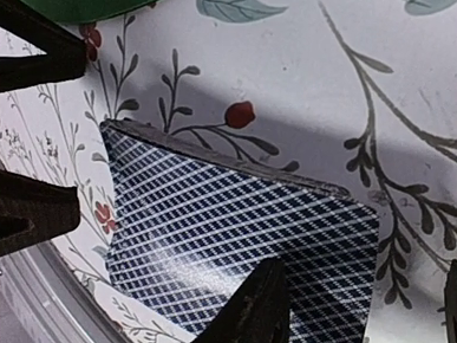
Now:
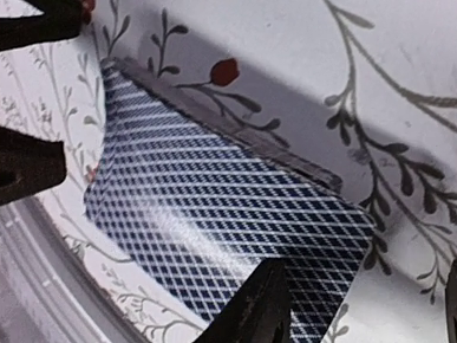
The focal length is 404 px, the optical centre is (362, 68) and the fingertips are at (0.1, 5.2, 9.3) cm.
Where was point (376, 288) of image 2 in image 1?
[398, 321]
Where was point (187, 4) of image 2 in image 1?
[198, 45]
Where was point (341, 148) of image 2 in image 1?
[362, 190]
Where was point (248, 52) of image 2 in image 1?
[264, 95]
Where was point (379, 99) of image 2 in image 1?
[399, 142]
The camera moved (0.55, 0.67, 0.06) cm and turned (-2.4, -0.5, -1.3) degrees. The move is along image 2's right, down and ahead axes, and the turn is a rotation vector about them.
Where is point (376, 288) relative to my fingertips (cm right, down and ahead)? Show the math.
Match in image 1: (398, 321)
Lens distortion: too large to triangulate
Depth by eye ≈ 10.3 cm
Right of the camera ≈ 0.4 cm
Down from the camera ≈ 6.2 cm
Offset = (right, down, depth) - fingertips = (0.4, 6.2, 10.3) - (0.1, 5.2, 9.3) = (0.3, 1.0, 1.0) cm
Between the fingers? maybe
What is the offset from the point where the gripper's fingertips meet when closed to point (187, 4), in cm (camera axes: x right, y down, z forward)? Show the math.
Match in image 1: (198, 45)
Lens distortion: too large to triangulate
Depth by eye ≈ 11.6 cm
Right of the camera ≈ -5.4 cm
Down from the camera ≈ -2.0 cm
Offset = (right, down, depth) - fingertips = (-5.4, -2.0, 11.6) - (0.1, 5.2, 9.3) = (-5.5, -7.2, 2.3) cm
Between the fingers? no
